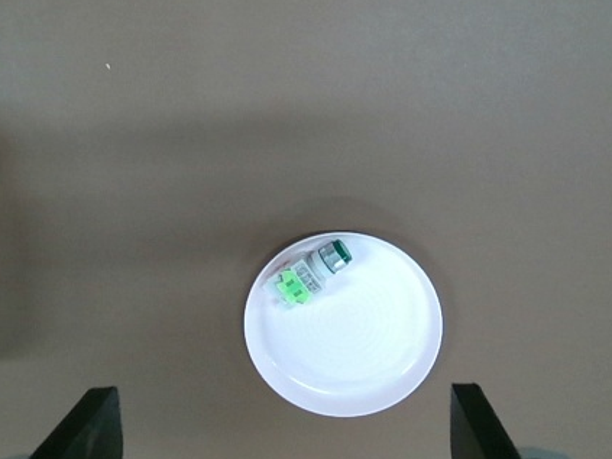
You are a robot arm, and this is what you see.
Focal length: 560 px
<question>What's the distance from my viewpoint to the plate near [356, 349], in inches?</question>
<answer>21.3 in</answer>
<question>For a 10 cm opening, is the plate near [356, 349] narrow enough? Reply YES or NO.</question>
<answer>NO</answer>
